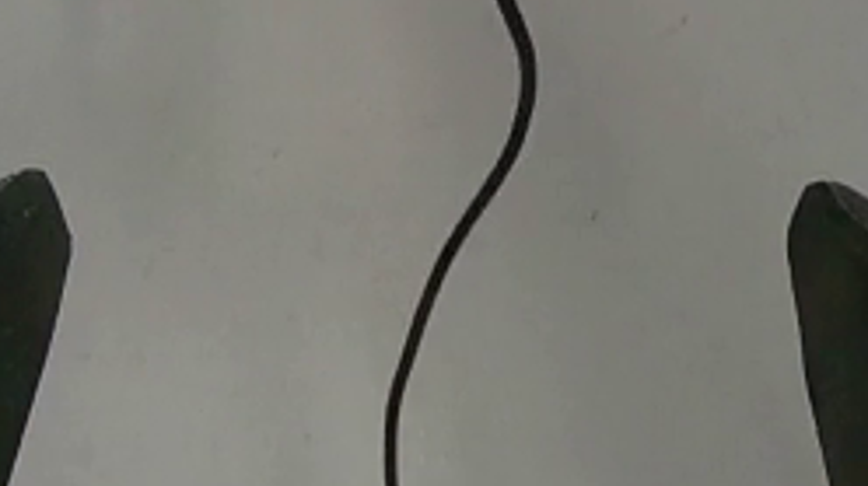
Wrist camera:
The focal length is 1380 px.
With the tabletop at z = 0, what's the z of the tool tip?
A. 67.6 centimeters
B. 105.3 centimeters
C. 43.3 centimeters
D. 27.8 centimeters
D. 27.8 centimeters
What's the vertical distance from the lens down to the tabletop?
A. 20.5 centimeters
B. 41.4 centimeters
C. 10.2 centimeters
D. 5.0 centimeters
B. 41.4 centimeters
